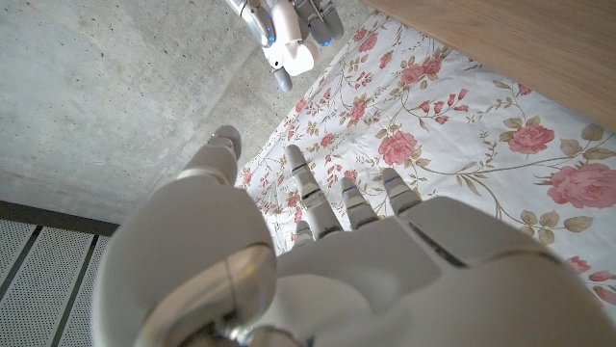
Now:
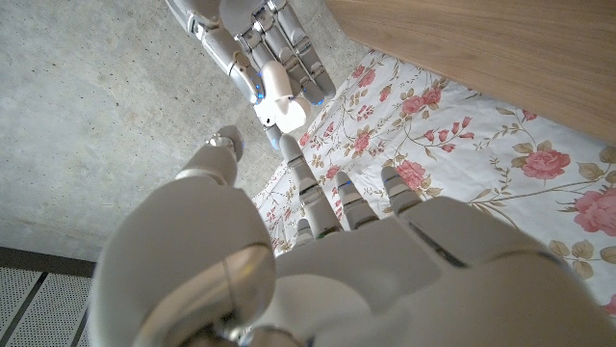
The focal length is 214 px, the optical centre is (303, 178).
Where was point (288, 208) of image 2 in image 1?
[281, 174]
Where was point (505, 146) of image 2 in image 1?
[497, 120]
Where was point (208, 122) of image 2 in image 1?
[200, 81]
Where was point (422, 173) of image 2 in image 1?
[413, 144]
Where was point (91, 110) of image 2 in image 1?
[74, 59]
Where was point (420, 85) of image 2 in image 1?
[421, 53]
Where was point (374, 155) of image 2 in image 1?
[369, 124]
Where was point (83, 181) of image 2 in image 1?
[71, 136]
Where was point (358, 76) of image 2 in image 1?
[359, 40]
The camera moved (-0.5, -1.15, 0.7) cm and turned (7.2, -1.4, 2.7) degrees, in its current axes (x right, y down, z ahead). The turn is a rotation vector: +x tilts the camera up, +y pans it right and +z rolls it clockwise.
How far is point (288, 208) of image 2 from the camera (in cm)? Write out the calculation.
Match in image 1: (281, 174)
Lens distortion: small
Without the rotation = (281, 174) rotated by (-7.2, 1.4, -2.7) degrees = (287, 202)
Shift in y = 202 − 208 = -6 px, too small to triangulate
Depth ≈ 79.7 cm
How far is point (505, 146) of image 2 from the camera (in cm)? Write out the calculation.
Match in image 1: (497, 120)
Lens distortion: small
Without the rotation = (497, 120) rotated by (-7.2, 1.4, -2.7) degrees = (499, 138)
Shift in y = 138 − 146 = -8 px, too small to triangulate
Depth ≈ 37.5 cm
